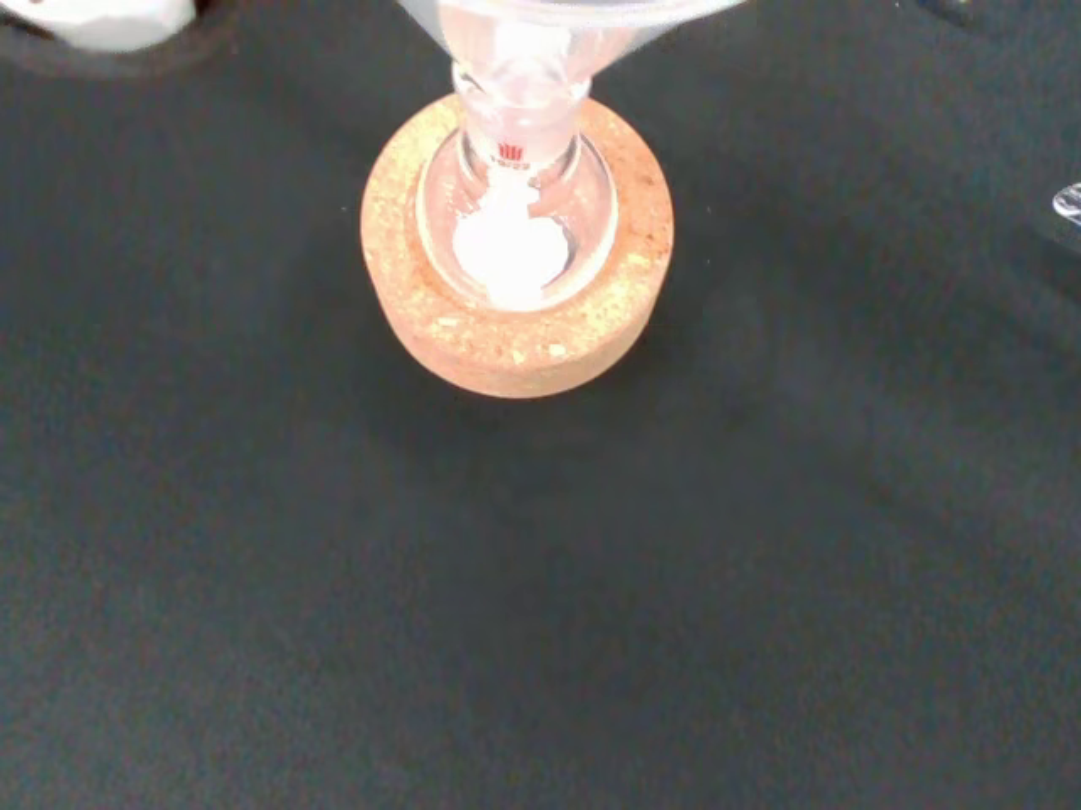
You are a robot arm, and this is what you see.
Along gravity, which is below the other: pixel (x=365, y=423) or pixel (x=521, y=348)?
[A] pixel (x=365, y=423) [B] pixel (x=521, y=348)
[A]

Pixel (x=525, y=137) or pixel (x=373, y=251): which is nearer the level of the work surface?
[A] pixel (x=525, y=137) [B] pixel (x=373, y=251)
[B]

